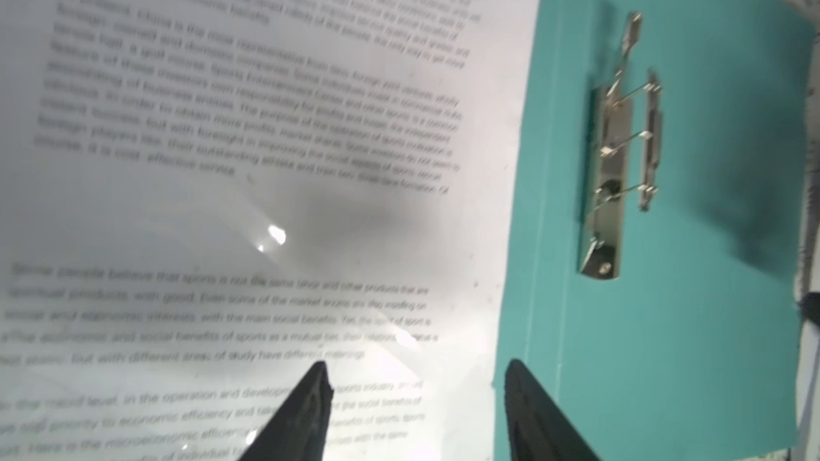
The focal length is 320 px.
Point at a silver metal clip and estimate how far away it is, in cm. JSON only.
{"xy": [613, 112], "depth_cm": 17.8}
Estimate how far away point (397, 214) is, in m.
0.139
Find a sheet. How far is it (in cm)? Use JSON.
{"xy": [242, 88], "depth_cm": 11.9}
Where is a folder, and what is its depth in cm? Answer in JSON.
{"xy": [657, 347], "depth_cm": 19.1}
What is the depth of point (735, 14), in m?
0.225
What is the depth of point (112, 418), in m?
0.105
